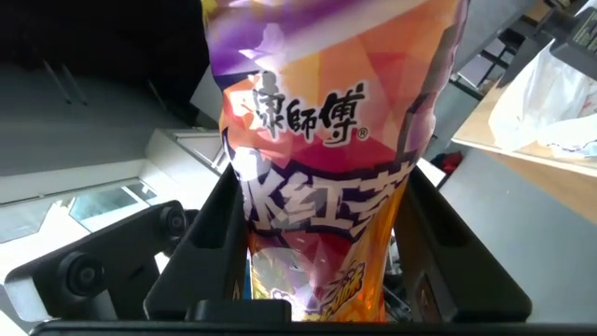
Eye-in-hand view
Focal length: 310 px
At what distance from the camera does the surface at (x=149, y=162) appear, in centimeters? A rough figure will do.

Its depth is about 298 centimeters.

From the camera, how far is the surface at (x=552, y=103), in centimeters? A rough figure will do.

54 centimeters.

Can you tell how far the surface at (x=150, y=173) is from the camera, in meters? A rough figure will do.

Estimated at 3.00 meters.

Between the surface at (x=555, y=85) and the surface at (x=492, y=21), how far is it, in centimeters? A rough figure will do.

It's about 43 centimeters.

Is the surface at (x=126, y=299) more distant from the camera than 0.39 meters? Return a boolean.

False

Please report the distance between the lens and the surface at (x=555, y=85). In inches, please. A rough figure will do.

Depth: 21 inches.

